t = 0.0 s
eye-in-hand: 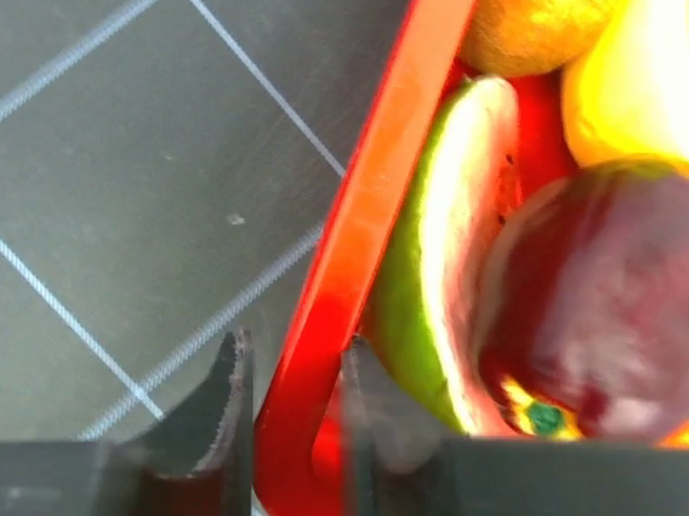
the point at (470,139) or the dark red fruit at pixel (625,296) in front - The dark red fruit at pixel (625,296)
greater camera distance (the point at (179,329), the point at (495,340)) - The point at (179,329)
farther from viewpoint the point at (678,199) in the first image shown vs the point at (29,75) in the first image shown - The point at (29,75) in the first image shown
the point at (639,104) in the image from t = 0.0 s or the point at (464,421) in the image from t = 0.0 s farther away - The point at (639,104) in the image from t = 0.0 s
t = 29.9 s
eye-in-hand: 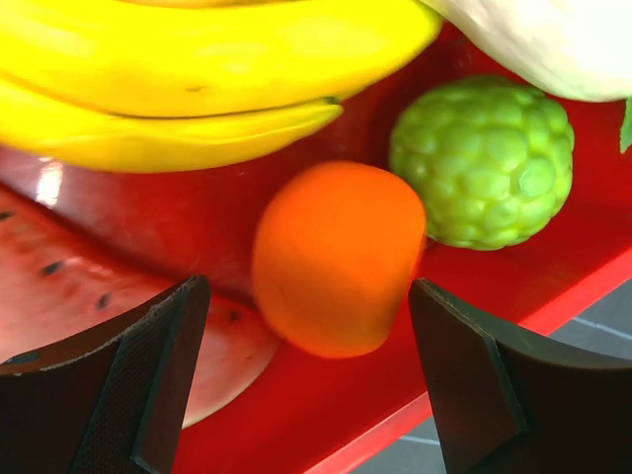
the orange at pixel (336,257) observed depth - 5.2 inches
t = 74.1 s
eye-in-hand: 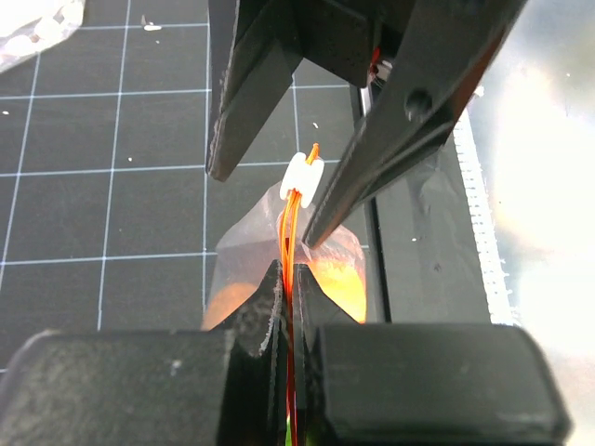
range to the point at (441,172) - 16.7 inches
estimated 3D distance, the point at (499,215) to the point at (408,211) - 4.1 inches
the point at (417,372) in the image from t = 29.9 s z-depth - 5.8 inches
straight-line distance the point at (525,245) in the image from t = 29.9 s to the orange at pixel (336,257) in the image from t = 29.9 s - 4.0 inches
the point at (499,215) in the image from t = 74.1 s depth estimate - 16.2 inches
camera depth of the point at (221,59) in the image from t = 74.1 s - 5.6 inches
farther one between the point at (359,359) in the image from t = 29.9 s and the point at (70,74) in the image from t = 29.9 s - The point at (359,359) in the image from t = 29.9 s
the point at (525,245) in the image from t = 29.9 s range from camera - 7.0 inches
